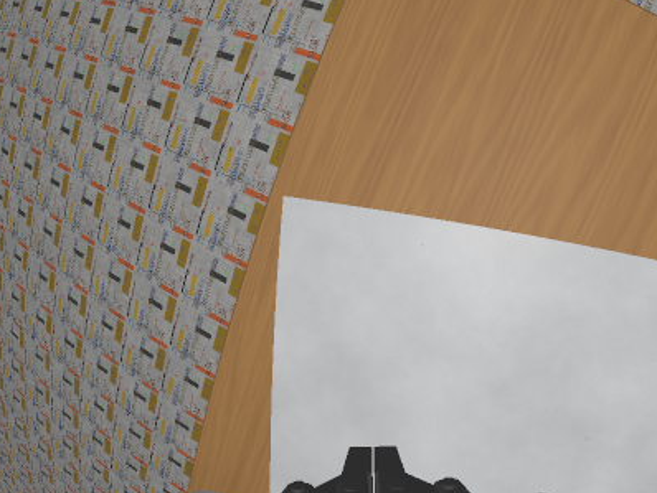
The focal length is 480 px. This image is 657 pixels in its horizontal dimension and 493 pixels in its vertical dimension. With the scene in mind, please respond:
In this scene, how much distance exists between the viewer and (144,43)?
1188mm

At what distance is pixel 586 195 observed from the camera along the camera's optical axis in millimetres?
202

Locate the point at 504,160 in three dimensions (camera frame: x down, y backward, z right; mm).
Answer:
(-42, -214, 83)

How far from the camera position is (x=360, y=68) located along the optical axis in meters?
0.230

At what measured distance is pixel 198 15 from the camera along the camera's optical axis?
1.115 meters

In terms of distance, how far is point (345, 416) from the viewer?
10.55 inches

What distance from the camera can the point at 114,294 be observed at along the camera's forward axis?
4.515ft

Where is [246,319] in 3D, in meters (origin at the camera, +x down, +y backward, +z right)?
(0.043, -0.279, -0.049)

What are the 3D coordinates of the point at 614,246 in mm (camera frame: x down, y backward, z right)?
(-1, -201, 138)

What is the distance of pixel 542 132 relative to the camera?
8.06 inches

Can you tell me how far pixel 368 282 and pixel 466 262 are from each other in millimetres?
52

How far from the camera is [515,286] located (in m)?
0.221

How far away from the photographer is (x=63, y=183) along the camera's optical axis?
4.545 feet
